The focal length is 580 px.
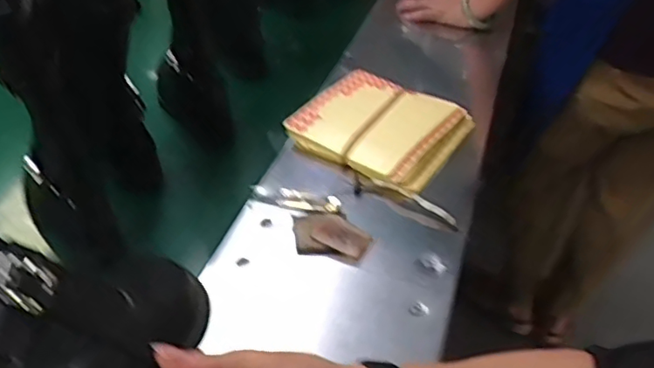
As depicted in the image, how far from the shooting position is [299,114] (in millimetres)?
756

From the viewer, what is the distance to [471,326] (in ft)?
4.829

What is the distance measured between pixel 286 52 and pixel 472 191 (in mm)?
549

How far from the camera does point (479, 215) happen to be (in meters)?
1.360

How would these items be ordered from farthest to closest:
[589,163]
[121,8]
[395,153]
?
1. [589,163]
2. [395,153]
3. [121,8]

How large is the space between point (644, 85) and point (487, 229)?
0.552 m

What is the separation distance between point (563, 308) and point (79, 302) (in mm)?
1337

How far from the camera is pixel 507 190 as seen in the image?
4.096 feet

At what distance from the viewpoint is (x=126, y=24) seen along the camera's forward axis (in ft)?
1.965

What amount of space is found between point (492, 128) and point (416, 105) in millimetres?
365

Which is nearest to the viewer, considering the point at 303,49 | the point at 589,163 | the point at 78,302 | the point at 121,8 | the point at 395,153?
the point at 78,302

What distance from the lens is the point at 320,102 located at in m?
0.775

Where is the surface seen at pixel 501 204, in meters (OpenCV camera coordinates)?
(0.392, 0.047, 1.308)

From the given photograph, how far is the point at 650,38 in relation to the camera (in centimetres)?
96.7

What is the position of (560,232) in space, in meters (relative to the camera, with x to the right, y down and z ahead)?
(0.542, 0.112, 1.354)

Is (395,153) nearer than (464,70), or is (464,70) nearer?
(395,153)

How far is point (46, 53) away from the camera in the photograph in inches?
19.95

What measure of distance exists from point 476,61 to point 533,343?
75.3cm

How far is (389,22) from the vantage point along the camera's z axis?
113.0 cm

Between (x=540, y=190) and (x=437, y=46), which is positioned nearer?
(x=437, y=46)

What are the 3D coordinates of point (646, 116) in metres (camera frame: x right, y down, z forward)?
(0.524, -0.110, 0.955)

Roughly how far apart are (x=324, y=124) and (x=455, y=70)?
19.99 inches

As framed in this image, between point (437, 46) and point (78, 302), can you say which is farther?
point (437, 46)
